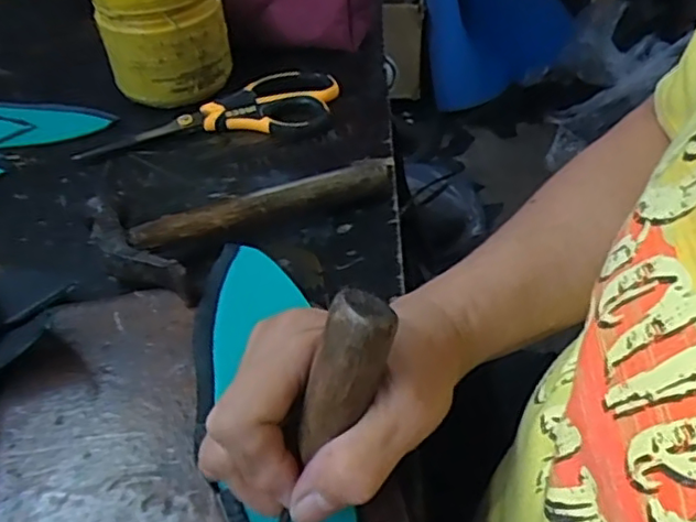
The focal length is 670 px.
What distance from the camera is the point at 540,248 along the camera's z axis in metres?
0.316

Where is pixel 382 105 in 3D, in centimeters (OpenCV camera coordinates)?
(2.7, -12.2, 52.2)

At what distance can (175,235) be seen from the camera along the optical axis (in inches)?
15.48

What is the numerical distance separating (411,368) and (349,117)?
0.305 meters

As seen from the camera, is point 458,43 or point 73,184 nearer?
point 73,184

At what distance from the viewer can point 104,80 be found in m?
0.555

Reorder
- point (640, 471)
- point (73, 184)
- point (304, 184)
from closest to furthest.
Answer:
point (640, 471) → point (304, 184) → point (73, 184)

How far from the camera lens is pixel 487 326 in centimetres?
29.8

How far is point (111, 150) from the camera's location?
49.7cm

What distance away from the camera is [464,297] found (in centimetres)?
29.8

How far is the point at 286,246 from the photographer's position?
16.44 inches

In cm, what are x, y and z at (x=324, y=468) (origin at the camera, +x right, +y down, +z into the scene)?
(-0.8, 7.0, 22.6)

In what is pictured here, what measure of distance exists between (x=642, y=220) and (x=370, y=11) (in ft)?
1.383

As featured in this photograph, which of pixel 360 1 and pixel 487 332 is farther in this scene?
pixel 360 1

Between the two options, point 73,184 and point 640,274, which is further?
point 73,184

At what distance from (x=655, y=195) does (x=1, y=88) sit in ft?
1.889

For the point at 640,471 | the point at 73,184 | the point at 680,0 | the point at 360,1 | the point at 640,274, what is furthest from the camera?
the point at 680,0

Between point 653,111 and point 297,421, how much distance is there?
0.257 metres

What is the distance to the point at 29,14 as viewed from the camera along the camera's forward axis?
0.675 m

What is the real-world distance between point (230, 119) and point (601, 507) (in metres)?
0.389

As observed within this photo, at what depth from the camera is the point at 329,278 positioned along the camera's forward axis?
397 mm

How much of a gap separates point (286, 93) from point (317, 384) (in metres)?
0.347

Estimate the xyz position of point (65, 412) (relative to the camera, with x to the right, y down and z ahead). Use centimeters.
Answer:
(-13.6, 7.3, 32.0)
